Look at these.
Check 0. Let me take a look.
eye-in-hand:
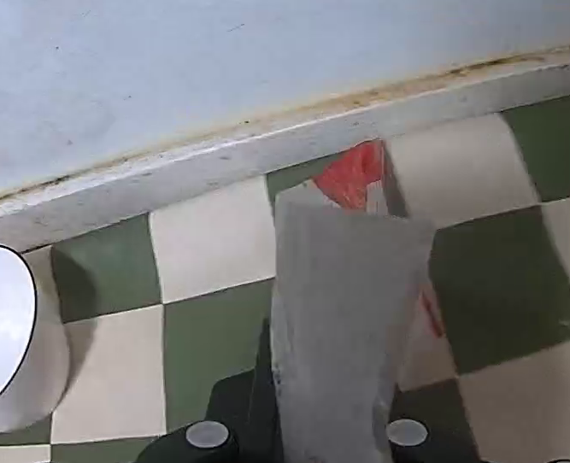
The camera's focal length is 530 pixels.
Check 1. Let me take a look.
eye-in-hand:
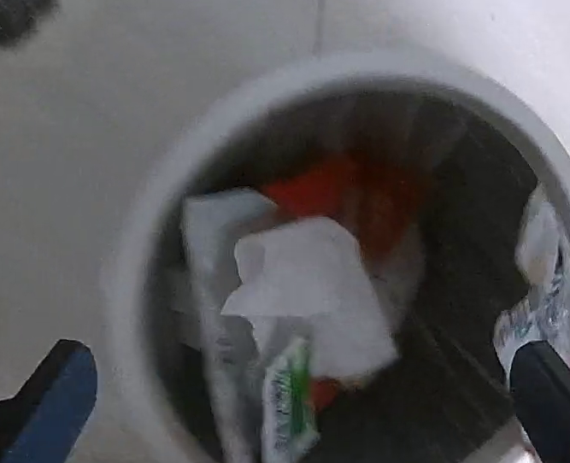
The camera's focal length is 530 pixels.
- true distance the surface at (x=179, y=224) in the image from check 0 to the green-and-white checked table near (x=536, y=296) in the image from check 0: 24.8 cm.
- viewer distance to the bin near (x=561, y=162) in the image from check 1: 26.0 cm.
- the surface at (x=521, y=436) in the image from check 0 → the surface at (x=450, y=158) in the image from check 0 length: 19.8 cm.
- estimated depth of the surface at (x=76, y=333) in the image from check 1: 51.0 cm.
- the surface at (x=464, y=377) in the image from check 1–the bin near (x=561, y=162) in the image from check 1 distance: 15.0 cm.
